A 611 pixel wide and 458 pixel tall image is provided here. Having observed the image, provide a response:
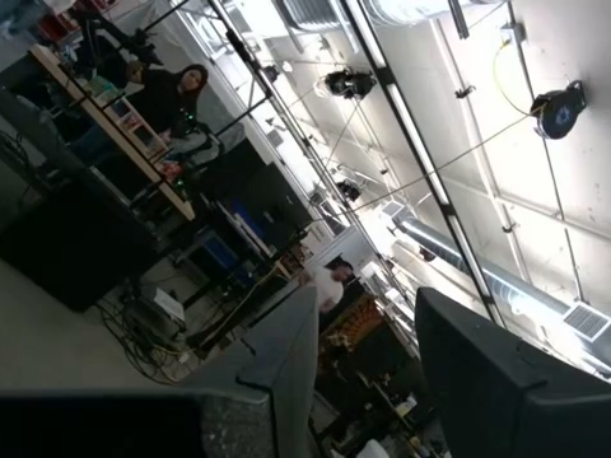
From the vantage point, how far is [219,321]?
12.352ft

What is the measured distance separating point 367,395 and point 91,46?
395.9 cm

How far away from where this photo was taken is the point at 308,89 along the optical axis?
5105mm

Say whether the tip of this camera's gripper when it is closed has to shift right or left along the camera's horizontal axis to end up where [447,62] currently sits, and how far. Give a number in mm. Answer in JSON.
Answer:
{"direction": "right", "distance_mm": 1084}

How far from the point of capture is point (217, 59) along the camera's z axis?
3913 millimetres

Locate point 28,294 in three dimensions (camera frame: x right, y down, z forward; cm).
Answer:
(-139.7, 33.3, 215.5)

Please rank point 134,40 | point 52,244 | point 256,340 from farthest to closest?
point 134,40, point 52,244, point 256,340

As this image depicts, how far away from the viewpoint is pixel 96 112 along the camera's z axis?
2372mm

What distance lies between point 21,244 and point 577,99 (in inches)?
126.49

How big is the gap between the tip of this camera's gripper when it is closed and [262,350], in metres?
0.045

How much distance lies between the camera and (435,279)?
521.6 cm

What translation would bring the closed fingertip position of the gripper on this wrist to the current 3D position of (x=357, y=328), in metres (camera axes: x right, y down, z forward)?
(0.596, 1.157, 4.709)

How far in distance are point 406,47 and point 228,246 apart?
233.1 centimetres

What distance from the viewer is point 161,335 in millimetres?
3155

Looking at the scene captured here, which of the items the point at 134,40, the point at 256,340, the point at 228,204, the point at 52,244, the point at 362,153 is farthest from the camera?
the point at 362,153

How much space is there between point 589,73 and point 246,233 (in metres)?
2.773

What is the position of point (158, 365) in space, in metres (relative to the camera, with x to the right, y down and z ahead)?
(-0.960, 0.899, 2.749)

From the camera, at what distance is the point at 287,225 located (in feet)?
13.033

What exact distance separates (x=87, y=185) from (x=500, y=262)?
418.3 cm

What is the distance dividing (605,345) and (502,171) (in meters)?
1.713

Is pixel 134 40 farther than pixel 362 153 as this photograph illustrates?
No

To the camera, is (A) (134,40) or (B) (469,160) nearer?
(A) (134,40)

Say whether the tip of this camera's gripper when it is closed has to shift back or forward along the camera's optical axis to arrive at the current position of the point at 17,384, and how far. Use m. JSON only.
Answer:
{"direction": "forward", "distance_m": 1.530}

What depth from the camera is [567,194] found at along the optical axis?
3018mm

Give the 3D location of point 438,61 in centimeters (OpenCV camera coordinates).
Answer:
(105.6, -132.5, 320.4)

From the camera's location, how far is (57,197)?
2257 mm
